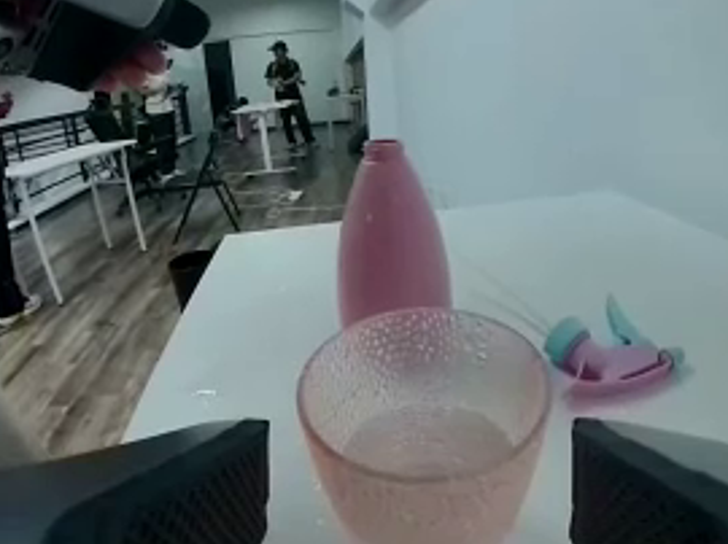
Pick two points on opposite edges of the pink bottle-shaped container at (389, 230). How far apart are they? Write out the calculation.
Physical size ≈ 6.5 cm
Edges: (339, 237), (438, 223)
Size in the image = √((438 - 339)² + (237 - 223)²) = 100 px
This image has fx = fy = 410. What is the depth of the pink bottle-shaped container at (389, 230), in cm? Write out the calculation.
Depth = focal length × physical size / size in the image = 410 × 6.5 / 100 = 26.6 cm
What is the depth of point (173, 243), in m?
2.652
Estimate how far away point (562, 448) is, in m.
0.200
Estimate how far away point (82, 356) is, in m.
1.467
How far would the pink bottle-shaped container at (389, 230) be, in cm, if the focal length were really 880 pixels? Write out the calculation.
Depth = focal length × physical size / size in the image = 880 × 6.5 / 100 = 57.2 cm
